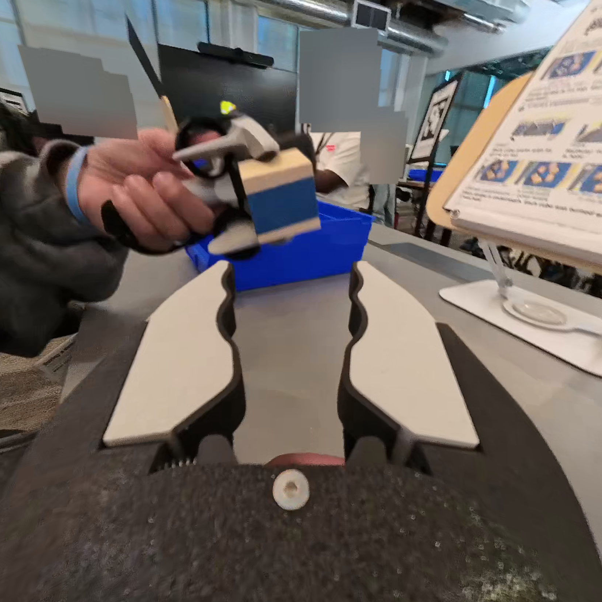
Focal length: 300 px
the grey table at (289, 371) depth estimate	11.7 inches
distance the surface at (405, 12) to the white stand at (552, 330)	256.5 inches
the surface at (240, 65) range from camera	132.2 inches
the blue bin at (286, 261) depth from viewpoint	18.0 inches
